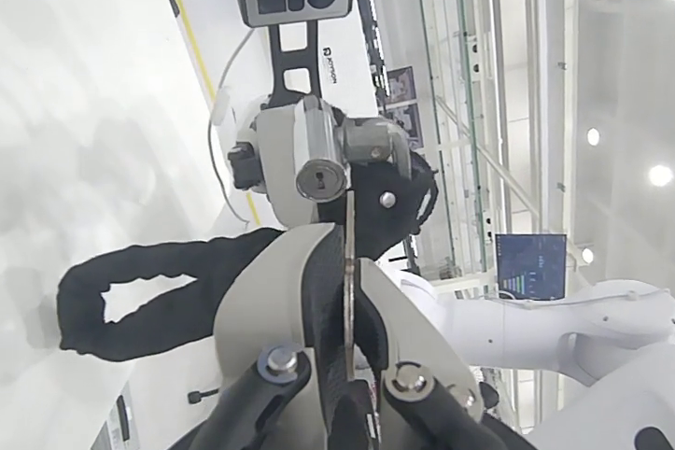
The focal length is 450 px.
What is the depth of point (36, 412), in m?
0.266
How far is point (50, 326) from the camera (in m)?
0.290
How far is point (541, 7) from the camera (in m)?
3.974
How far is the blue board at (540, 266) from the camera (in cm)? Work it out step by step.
Real size ≈ 56.8 cm
Opposite edges: (497, 266), (566, 266)
Size in pixels = 566 - 497 = 69 px
Distance from the camera = focal length * real size / size in pixels = 450 * 56.8 / 69 = 370.4 cm
